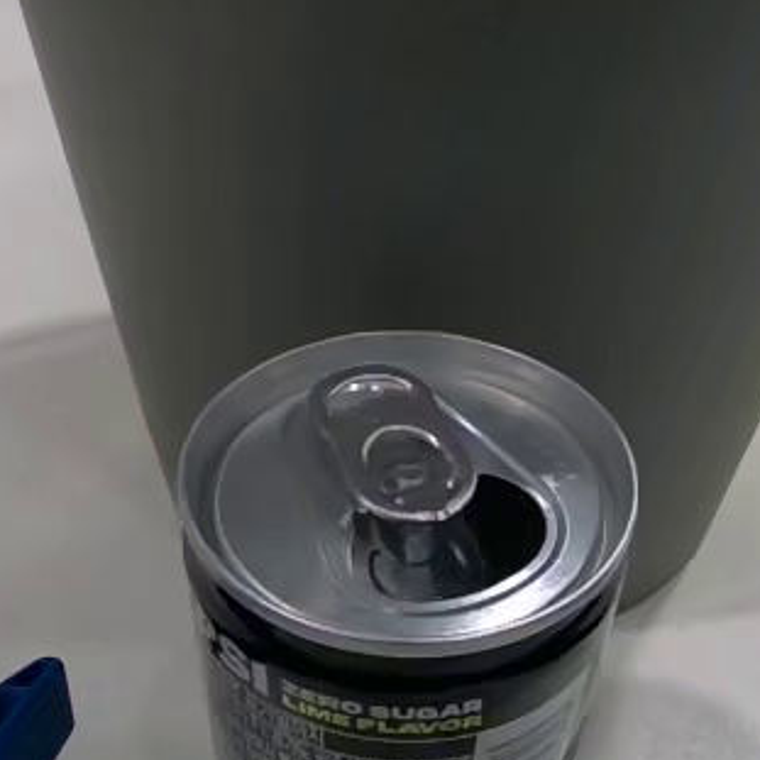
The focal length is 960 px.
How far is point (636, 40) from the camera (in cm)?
12.4
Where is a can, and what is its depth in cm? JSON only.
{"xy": [404, 612], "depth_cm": 9.6}
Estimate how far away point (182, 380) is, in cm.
19.2
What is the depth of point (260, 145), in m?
0.140
